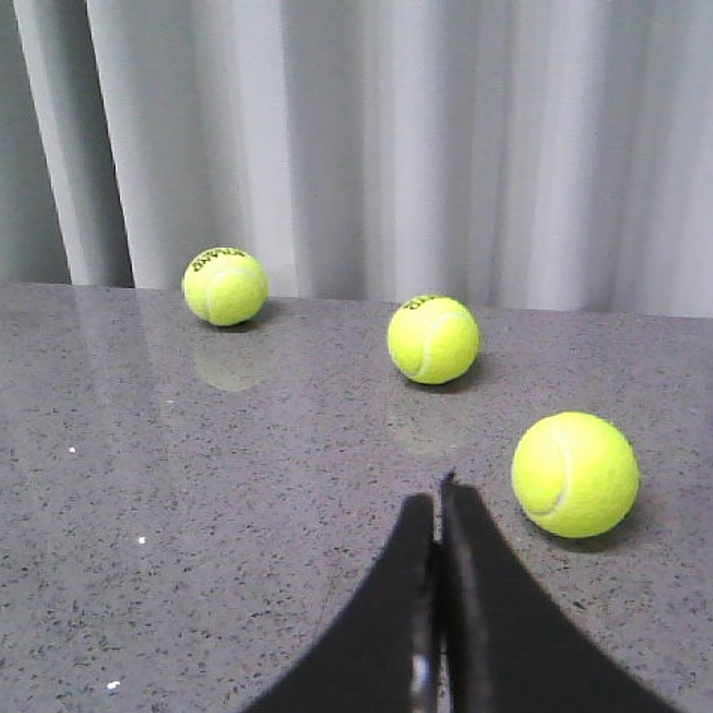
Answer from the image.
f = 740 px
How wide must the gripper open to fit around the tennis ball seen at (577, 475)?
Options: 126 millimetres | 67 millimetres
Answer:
67 millimetres
